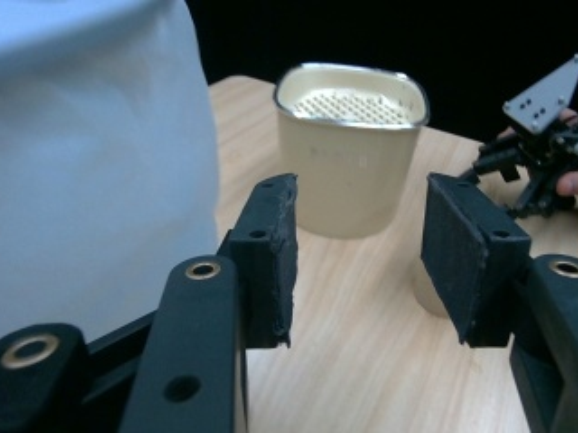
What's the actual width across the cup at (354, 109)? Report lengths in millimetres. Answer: 120 mm
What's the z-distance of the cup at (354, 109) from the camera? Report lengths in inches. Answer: 15.9 in
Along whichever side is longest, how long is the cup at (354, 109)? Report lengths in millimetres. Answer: 187 mm
